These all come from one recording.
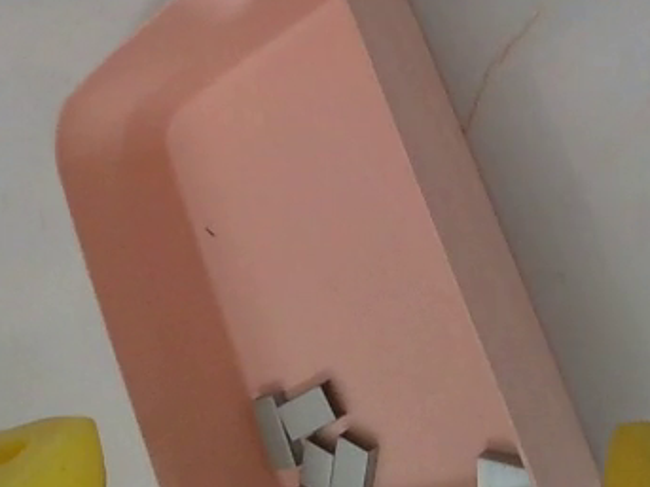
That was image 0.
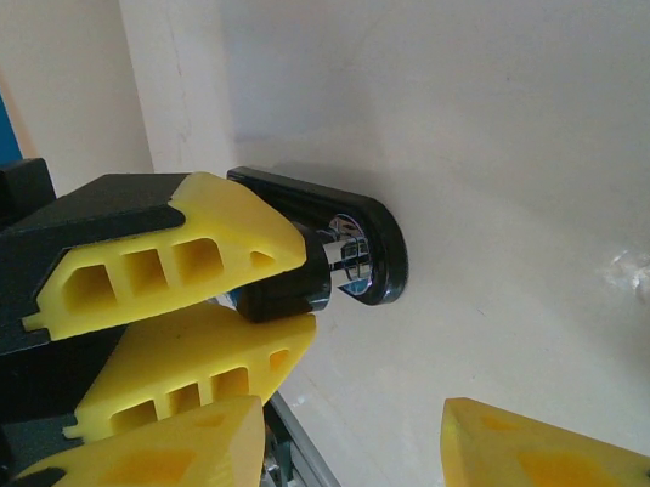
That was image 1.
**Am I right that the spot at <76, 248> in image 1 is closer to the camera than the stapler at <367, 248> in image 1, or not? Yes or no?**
yes

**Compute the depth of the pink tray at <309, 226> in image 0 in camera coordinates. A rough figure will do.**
about 10 in

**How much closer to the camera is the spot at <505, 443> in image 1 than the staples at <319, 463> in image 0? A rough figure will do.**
7 in

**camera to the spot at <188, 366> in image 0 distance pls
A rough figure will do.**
about 10 in

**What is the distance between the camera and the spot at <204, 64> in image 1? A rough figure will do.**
about 11 in

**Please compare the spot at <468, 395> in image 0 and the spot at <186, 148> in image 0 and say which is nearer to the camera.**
the spot at <468, 395> in image 0

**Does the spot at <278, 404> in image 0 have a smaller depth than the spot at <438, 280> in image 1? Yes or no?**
no

